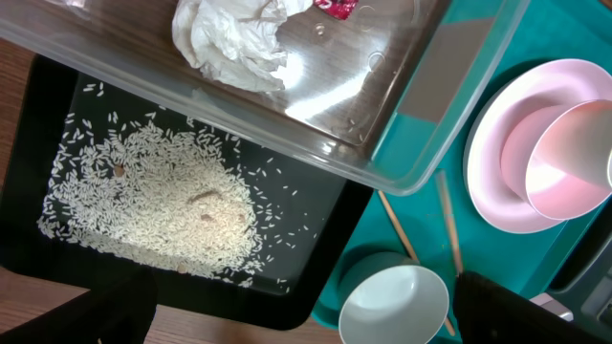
Going 10 cm along the direction the fingers point: short of the teal tray near (x=561, y=32) still? Return a boolean. Answer: true
Going 30 cm along the direction the fingers point: short of the black rectangular tray near (x=39, y=257) still? Return a boolean. Answer: false
Going 47 cm along the direction the fingers point: short of the plate near (x=566, y=81) still? Return a boolean. Answer: false
Estimate how far the black rectangular tray near (x=39, y=257) sits to the left or right of the gripper tips. Answer in a sentence. Answer: Taken left-right from the claw, the black rectangular tray near (x=39, y=257) is located 23.8 cm left.
How much do the fingers need to go left or right to get in line with the plate near (x=566, y=81)? Answer in a sentence. Answer: The left-right offset of the plate near (x=566, y=81) with respect to the end effector is 25.9 cm right.
